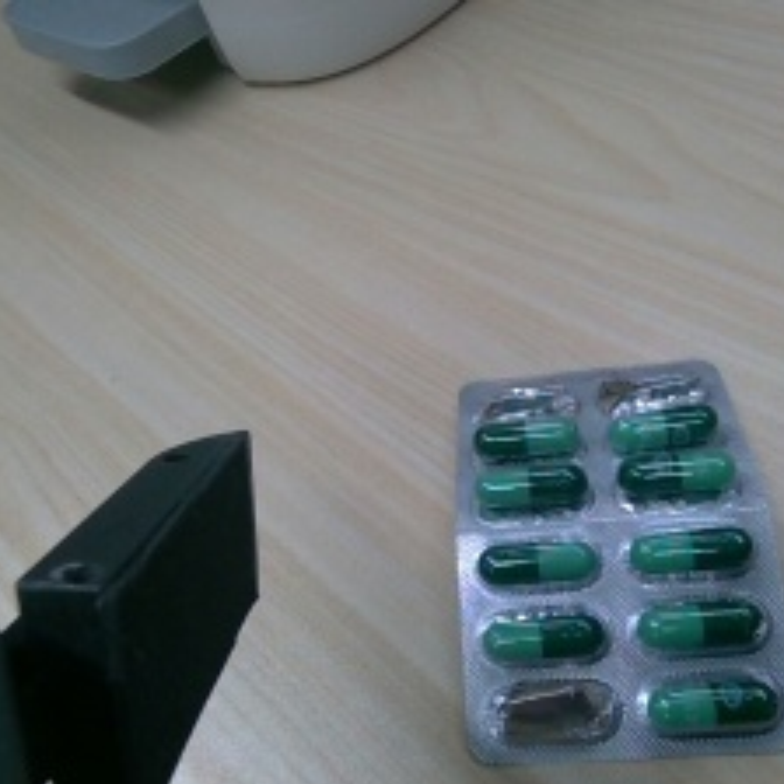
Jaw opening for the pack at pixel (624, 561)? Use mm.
Approx. 57 millimeters
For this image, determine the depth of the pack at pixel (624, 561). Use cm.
Approx. 13.7 centimeters
